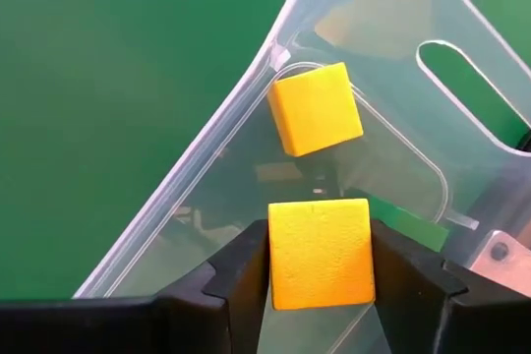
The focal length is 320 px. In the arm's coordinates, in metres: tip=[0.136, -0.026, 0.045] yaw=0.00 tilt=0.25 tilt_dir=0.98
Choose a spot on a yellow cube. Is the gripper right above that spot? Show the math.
Yellow cube: pixel (320, 253)
Where the gripper would land: (320, 231)
Offset right in the image ~ -0.005 m
Offset up in the image ~ 0.001 m
Image right, in the arm's axes = (cos(yaw), sin(yaw)) = (cos(0.00), sin(0.00)) = (1.000, 0.000)
Image up, in the arm's axes = (-sin(yaw), cos(yaw)) = (0.000, 1.000)
Move = offset right * image right + offset up * image up = -0.005 * (1.000, 0.000) + 0.001 * (0.000, 1.000) = (-0.005, 0.001) m
Target = tip + move = (0.136, -0.026) + (-0.005, 0.001) = (0.131, -0.025) m
Distance to move = sqrt((-0.005)**2 + 0.001**2) = 0.005 m
Lined up (within 0.02 m)? 0.005 < 0.02, so yes
